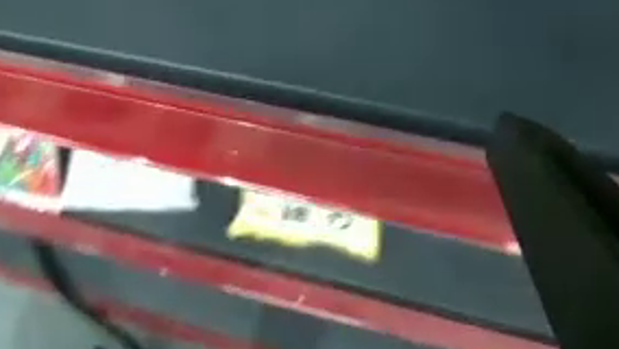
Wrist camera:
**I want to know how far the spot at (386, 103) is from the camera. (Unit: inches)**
The spot at (386, 103) sits about 10.0 in away.

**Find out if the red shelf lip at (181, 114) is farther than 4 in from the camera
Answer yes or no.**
yes

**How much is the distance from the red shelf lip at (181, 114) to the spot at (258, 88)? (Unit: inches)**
Somewhere around 1.2 in.

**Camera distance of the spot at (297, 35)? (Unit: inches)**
Roughly 10.4 in from the viewpoint.

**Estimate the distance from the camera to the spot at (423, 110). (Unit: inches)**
It's 10.0 in away.

